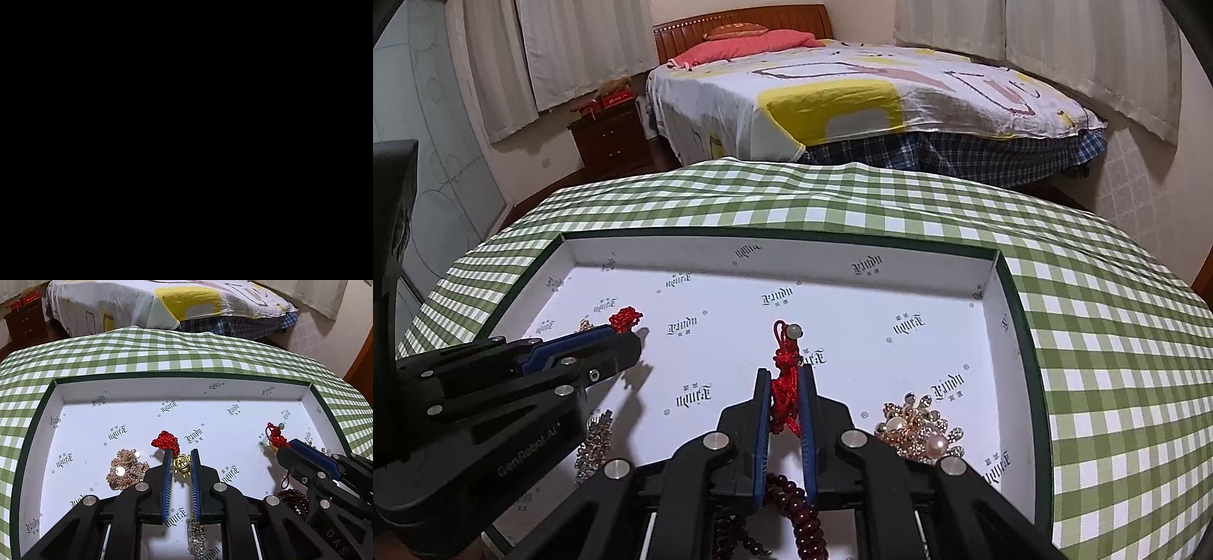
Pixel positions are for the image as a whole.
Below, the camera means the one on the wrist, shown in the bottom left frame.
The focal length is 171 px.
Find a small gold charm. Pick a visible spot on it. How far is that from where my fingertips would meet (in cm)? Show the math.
Where the fingertips would meet: at (181, 456), depth ≈ 13.1 cm
Small gold charm: at (181, 465), depth ≈ 13.0 cm
Ahead = object depth − fingertip depth = 13.0 − 13.1 = -0.1 cm
Right of the fingertips ≈ 0.0 cm
Down from the fingertips ≈ 0.7 cm
Total distance = √(ahead² + right² + down²) = √((-0.1)² + 0.0² + 0.7²) = 0.7 cm
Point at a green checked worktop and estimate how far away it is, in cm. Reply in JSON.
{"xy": [154, 352], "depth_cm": 23.0}
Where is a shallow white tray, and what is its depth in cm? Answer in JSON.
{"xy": [44, 433], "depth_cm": 12.2}
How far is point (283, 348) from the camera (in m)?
1.36
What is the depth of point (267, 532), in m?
0.05
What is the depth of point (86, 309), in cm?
51.7
